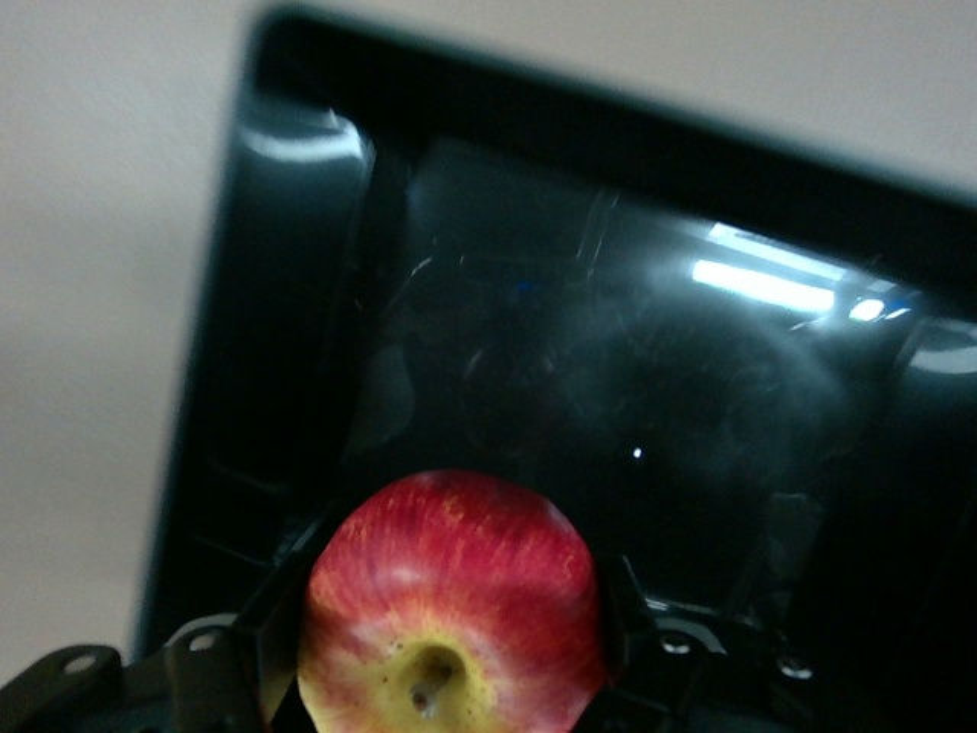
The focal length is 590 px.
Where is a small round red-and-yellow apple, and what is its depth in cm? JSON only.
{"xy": [452, 622], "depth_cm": 12.6}
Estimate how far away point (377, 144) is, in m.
0.249
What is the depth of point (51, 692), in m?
0.094
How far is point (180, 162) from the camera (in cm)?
26.3
